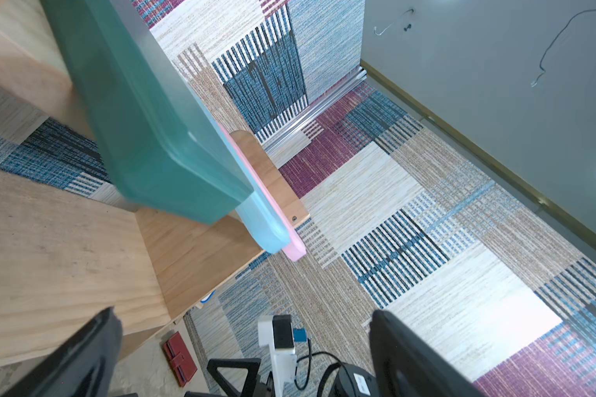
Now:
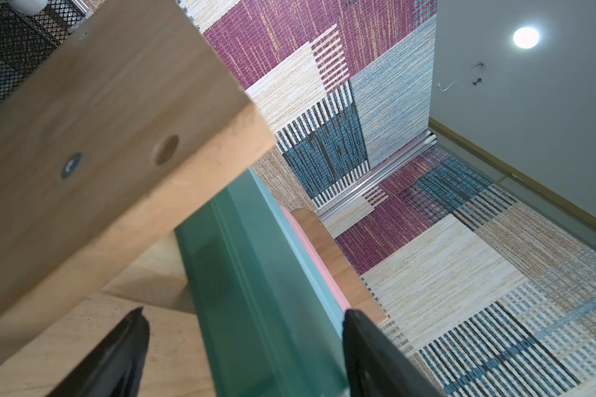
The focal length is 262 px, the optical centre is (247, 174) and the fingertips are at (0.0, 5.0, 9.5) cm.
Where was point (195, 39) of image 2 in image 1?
out of view
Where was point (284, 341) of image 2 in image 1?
[162, 102]
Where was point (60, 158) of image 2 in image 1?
out of view
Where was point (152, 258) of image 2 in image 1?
[19, 37]
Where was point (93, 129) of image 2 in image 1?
out of view
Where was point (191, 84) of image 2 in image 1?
out of view
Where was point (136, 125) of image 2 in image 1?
out of view
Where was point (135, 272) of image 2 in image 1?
out of view
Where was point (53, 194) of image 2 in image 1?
out of view
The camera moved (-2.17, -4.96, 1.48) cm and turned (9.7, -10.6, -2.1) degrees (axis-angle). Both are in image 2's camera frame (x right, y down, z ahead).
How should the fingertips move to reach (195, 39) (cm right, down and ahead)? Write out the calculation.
In image 1: out of view, so can't triangulate
Depth by eye: about 8.9 cm
Right of the camera: about -1.8 cm
Down from the camera: about -4.3 cm
From the fingertips = (right, down, depth) - fingertips = (-1.8, -4.3, 8.9) - (0.0, 5.0, 9.5) = (-1.8, -9.3, -0.6) cm
Between the fingers? no
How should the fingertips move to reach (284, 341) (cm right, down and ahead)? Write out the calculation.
In image 1: (162, 102)
Lens distortion: small, but non-square pixels can throw off triangulation
Depth by eye: about 7.5 cm
Right of the camera: about 1.1 cm
Down from the camera: about 4.5 cm
From the fingertips = (right, down, depth) - fingertips = (1.1, 4.5, 7.5) - (0.0, 5.0, 9.5) = (1.1, -0.5, -2.0) cm
Between the fingers? maybe
